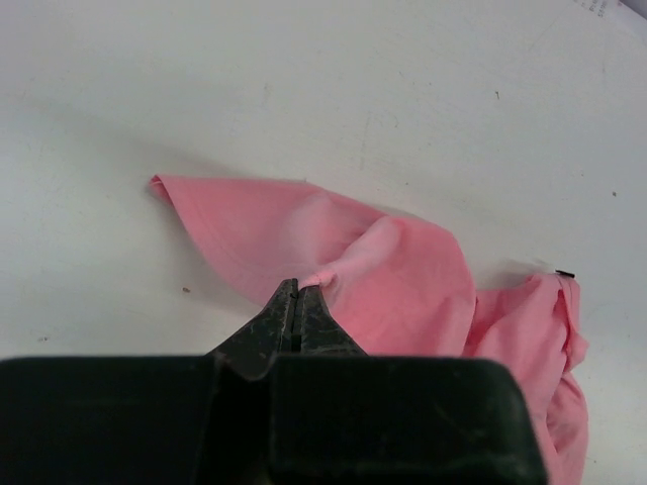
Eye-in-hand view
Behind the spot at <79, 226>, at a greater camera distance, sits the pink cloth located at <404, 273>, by 5.8 centimetres.
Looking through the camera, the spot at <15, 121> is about 33.0 centimetres away.
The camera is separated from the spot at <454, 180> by 43.9 centimetres.
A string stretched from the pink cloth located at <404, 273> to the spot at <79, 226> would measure 30.1 centimetres.
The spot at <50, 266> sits 33.1 centimetres from the camera.
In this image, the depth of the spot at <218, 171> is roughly 37.2 centimetres.
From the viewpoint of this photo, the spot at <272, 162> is 38.6 centimetres away.
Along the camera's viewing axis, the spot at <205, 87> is 37.3 centimetres out.
